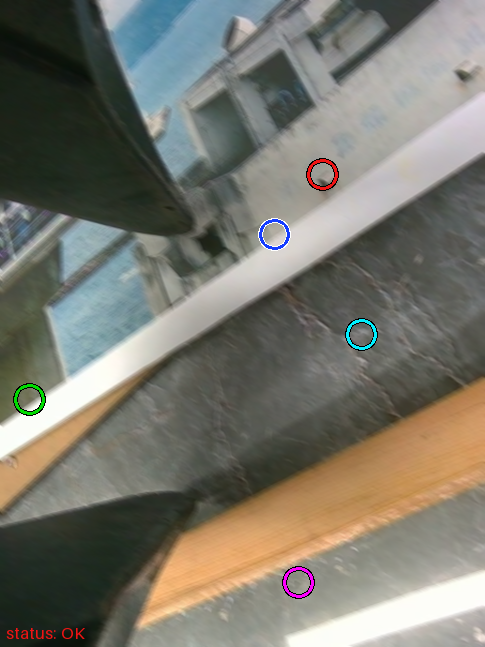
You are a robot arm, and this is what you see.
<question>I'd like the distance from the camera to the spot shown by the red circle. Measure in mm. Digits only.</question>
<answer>138</answer>
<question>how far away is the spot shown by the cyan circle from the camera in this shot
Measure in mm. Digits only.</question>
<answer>128</answer>
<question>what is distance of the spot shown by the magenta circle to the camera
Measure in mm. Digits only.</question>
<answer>124</answer>
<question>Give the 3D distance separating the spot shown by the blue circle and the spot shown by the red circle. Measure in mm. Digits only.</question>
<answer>22</answer>
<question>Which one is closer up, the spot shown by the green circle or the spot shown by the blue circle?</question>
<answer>spot shown by the blue circle</answer>
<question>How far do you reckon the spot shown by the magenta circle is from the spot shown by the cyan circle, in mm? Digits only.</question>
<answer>72</answer>
